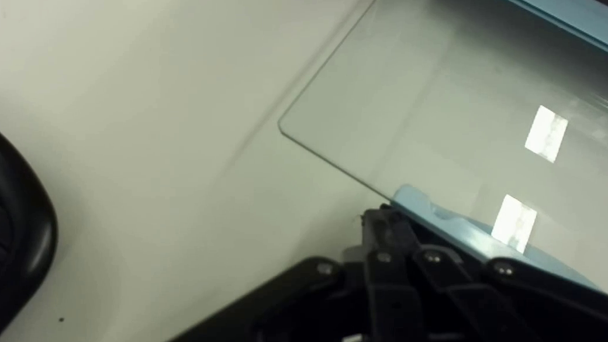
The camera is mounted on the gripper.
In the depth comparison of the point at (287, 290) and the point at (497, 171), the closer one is the point at (287, 290).
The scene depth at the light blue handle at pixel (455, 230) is 16.5 cm.
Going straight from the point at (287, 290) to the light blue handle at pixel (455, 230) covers 8.5 cm.
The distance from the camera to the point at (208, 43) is 23.0 cm.
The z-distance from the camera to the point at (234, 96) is 21.9 cm.
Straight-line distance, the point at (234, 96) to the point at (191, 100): 2.2 cm.
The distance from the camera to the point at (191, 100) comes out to 21.7 cm.
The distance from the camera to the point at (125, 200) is 19.5 cm.
